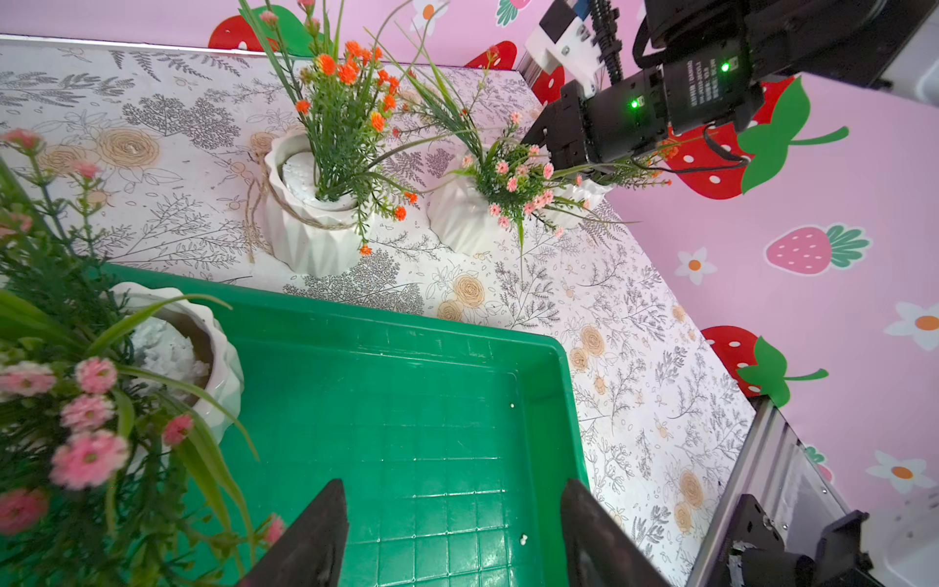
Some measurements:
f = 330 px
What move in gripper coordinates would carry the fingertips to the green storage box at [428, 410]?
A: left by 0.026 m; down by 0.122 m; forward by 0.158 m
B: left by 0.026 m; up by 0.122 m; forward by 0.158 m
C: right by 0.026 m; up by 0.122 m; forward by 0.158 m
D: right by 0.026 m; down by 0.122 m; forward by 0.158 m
A
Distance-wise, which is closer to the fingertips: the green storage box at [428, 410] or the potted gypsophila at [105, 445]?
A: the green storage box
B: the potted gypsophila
B
